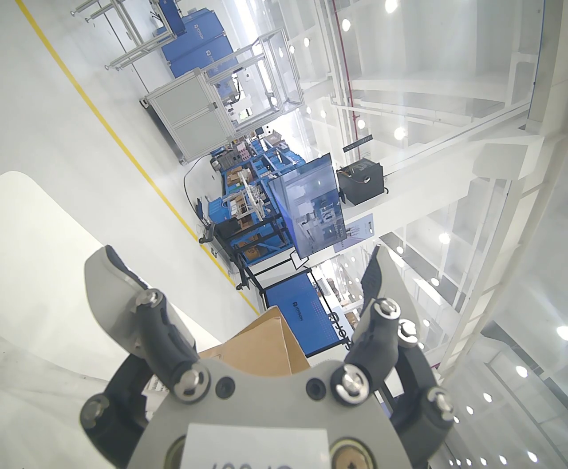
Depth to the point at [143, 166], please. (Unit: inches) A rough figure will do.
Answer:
Approximately 80 in
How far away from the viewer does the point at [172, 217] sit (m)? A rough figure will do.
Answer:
Approximately 2.18 m
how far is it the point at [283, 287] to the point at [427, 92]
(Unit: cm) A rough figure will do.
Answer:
Approximately 866 cm
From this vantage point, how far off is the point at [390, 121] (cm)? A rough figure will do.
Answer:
Approximately 938 cm
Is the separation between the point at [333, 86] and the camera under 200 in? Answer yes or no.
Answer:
No
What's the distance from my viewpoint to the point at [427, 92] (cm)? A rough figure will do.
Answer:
Approximately 714 cm
